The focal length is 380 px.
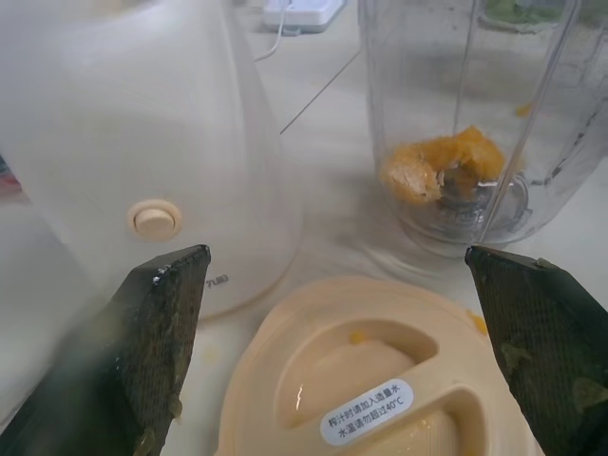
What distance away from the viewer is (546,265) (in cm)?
7.5

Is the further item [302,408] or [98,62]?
[302,408]

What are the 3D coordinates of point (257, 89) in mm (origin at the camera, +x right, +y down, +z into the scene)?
(-20, -63, 169)

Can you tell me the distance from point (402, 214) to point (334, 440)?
130 mm

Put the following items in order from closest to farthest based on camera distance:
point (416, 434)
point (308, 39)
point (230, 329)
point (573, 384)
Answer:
1. point (573, 384)
2. point (416, 434)
3. point (230, 329)
4. point (308, 39)

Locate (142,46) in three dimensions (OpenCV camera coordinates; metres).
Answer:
(-0.052, -0.059, 0.120)

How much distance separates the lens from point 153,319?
0.065m

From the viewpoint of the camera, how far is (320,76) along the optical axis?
387 millimetres

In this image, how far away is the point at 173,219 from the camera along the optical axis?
15.6 cm

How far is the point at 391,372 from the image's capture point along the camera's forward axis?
0.530 feet

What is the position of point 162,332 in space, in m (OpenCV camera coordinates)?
(-0.026, 0.019, 0.069)

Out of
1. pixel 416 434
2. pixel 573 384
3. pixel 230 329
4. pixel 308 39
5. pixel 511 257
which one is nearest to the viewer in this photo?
pixel 573 384

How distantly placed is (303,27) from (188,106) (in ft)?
1.264

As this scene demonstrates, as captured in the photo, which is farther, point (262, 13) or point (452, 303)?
point (262, 13)

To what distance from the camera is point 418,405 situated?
0.474ft

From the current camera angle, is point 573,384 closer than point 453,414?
Yes

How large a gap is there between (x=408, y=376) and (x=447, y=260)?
85 mm

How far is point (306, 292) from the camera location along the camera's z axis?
0.633 ft

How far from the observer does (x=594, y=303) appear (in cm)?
6.4

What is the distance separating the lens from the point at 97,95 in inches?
4.81

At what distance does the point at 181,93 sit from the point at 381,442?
153mm
